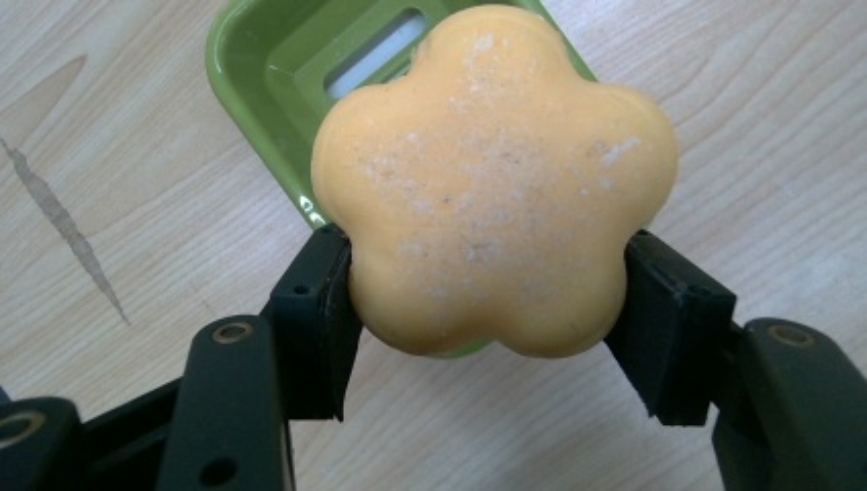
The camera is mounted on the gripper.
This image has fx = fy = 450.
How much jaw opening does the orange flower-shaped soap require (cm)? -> About 6.2 centimeters
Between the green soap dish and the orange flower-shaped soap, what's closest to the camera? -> The orange flower-shaped soap
